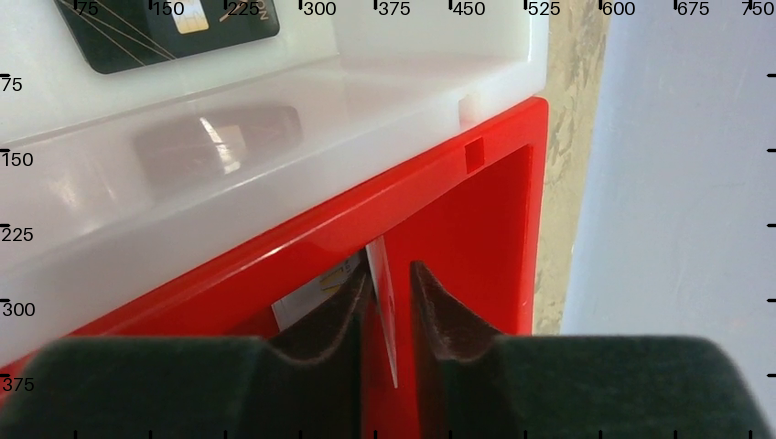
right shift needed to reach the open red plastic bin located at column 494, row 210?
Yep.
